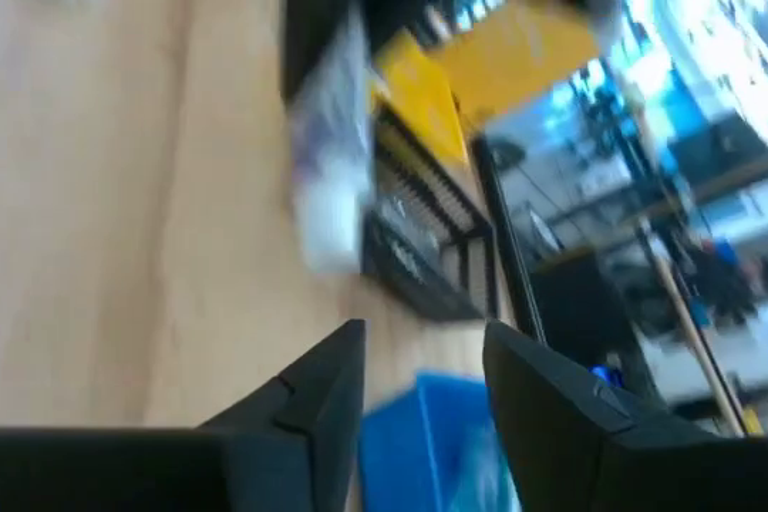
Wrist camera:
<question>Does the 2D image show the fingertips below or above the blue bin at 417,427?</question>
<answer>above</answer>
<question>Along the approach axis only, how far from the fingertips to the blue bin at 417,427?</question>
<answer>79 millimetres</answer>
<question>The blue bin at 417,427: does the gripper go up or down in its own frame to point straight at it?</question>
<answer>down</answer>
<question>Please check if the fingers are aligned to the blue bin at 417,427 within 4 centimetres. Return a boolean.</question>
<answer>false</answer>
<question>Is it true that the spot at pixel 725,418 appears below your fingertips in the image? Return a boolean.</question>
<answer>true</answer>
